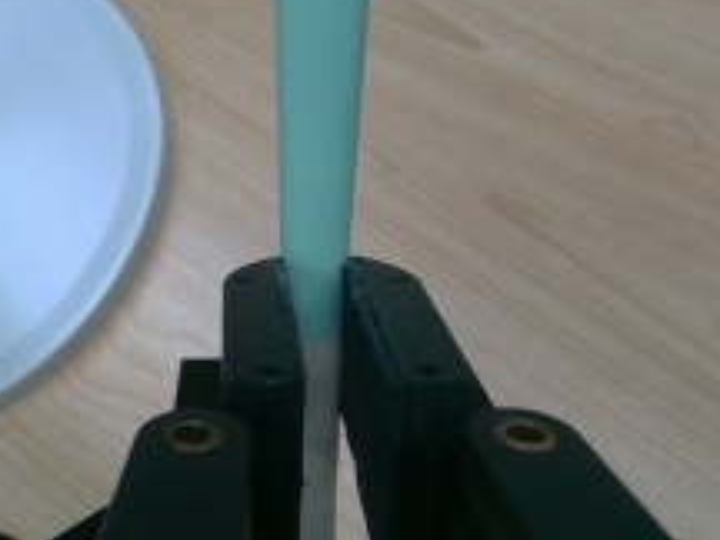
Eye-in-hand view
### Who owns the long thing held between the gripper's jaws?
The photo can't tell.

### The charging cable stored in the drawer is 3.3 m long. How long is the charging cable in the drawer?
3.3 m

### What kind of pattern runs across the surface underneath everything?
Wood grain

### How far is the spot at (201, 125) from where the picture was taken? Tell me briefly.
Looks like 26.6 cm.

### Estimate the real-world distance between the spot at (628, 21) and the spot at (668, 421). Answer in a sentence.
That's roughly 15.0 cm.

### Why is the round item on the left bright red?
It isn't red; it's pale bluish-white.

